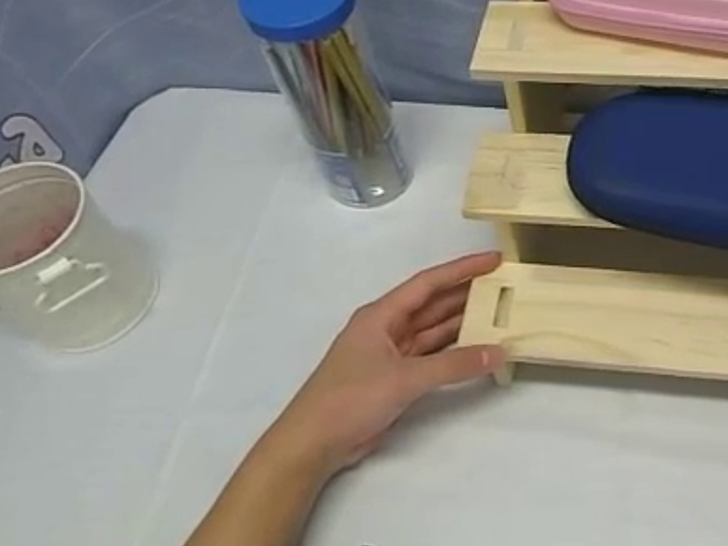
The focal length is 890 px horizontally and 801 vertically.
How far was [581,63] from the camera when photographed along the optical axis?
47.8 cm

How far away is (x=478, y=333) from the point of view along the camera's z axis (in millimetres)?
536

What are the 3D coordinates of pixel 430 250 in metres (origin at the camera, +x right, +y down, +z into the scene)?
(0.050, -0.018, 0.669)

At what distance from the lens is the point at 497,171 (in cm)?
52.7

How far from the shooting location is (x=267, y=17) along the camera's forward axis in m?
0.529

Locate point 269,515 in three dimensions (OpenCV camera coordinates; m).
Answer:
(-0.044, 0.133, 0.496)

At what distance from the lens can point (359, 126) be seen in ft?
2.206

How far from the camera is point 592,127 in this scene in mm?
483

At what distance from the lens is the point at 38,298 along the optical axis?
0.601 meters

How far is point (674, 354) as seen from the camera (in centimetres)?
48.3

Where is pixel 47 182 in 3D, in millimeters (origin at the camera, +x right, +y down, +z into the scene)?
(-215, -73, 664)

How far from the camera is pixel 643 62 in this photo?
46.6 cm

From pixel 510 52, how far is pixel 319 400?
0.241 m
